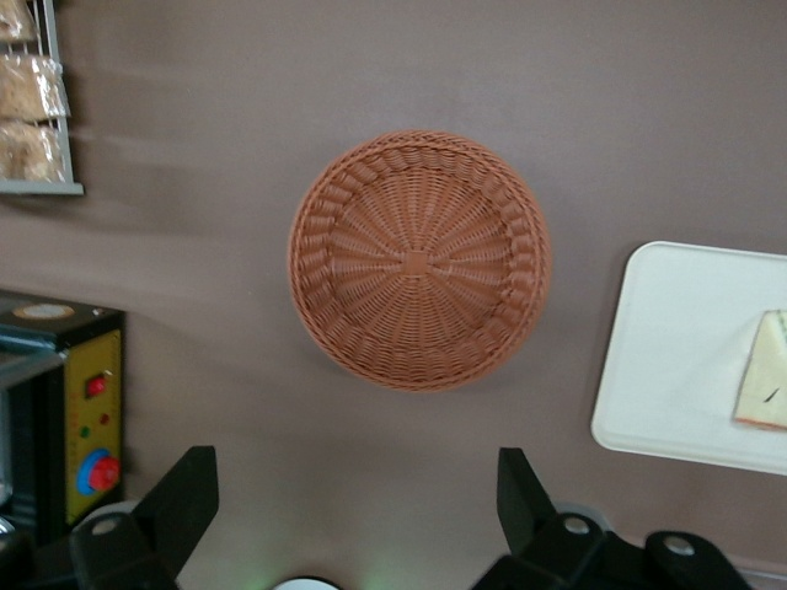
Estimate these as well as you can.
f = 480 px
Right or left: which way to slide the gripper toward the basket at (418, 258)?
Right.
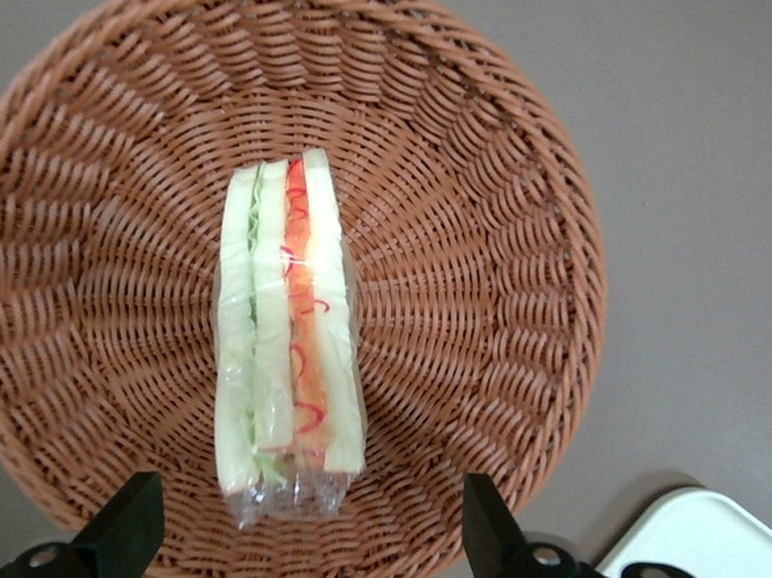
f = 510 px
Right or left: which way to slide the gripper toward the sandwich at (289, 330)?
Left.
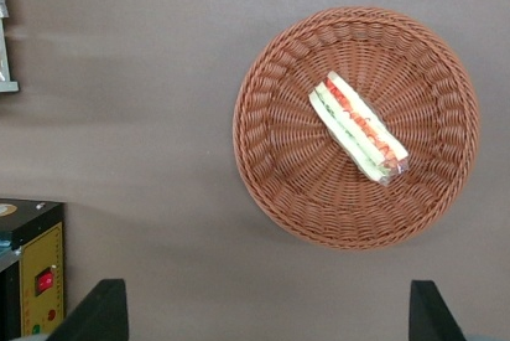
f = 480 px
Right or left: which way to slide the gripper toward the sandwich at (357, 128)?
Right.
